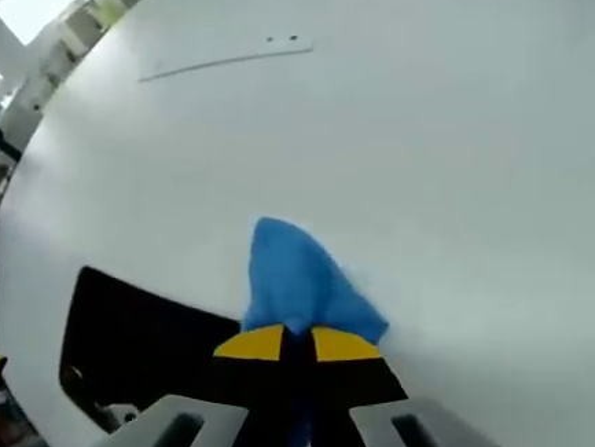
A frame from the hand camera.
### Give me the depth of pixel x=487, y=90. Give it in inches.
about 8.4 in

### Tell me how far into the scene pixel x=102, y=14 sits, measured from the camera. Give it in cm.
about 254.0 cm

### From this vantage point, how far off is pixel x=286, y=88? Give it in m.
about 0.276 m

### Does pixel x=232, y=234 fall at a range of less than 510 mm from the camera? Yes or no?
yes

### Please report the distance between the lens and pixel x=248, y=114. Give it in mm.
about 276 mm

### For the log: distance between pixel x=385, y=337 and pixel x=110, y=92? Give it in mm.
about 554 mm

